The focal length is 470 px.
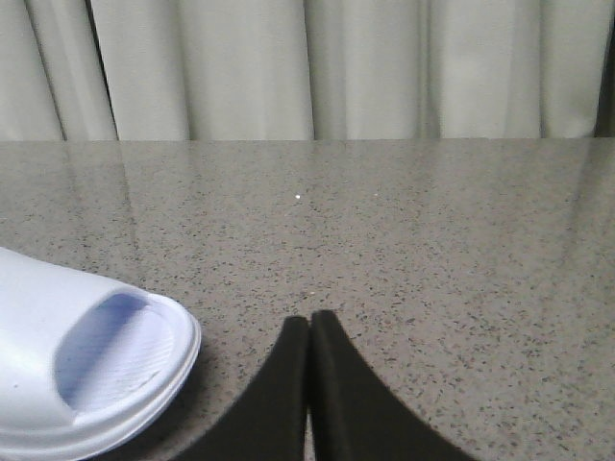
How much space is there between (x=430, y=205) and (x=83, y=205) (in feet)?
1.028

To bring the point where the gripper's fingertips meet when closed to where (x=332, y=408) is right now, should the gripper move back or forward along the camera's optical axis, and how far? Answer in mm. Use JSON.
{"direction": "back", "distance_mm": 44}

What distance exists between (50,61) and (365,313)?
556 millimetres

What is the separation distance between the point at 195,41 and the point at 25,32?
210mm

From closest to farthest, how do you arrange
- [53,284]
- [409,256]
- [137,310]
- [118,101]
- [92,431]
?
[92,431] → [53,284] → [137,310] → [409,256] → [118,101]

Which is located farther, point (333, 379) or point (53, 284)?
point (53, 284)

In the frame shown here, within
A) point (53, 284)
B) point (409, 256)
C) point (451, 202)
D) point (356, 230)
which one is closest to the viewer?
point (53, 284)

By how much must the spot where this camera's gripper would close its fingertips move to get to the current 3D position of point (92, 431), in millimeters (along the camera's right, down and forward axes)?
(-81, 46, 58)

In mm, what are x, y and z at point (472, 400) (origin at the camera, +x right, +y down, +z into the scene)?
(71, 80, 210)

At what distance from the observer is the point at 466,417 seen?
0.201 metres

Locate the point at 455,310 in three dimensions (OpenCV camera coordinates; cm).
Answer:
(8.3, 5.2, 27.1)

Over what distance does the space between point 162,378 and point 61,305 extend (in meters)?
0.060

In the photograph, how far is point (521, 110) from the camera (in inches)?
23.29

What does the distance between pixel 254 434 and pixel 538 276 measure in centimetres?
28.1

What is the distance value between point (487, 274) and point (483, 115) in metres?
0.353

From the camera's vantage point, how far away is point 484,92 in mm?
587

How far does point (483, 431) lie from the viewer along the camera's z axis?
0.638 ft

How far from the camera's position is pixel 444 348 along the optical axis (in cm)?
24.1

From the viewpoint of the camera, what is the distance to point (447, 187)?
17.71 inches

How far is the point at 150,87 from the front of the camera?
0.608m

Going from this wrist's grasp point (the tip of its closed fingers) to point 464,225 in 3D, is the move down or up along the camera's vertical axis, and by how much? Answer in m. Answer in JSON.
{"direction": "up", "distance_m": 0.028}

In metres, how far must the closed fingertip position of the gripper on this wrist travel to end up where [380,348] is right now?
0.134

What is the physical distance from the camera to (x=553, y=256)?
325 millimetres

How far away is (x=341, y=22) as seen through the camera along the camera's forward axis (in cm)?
56.8

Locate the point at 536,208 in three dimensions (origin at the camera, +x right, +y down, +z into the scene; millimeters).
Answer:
(190, -10, 400)

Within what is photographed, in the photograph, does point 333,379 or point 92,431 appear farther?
point 92,431
